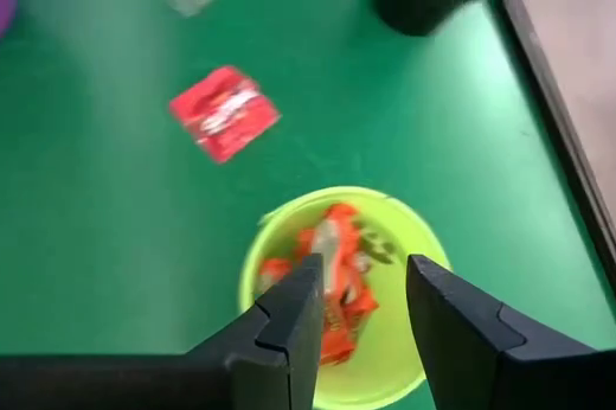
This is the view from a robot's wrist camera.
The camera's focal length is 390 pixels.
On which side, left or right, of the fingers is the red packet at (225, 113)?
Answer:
left
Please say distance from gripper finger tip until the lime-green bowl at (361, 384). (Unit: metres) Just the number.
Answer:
0.192
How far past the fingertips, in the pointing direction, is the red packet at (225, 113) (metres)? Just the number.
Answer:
0.286
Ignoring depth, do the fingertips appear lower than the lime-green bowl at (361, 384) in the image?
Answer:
no
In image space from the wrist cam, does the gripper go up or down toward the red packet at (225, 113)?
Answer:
up
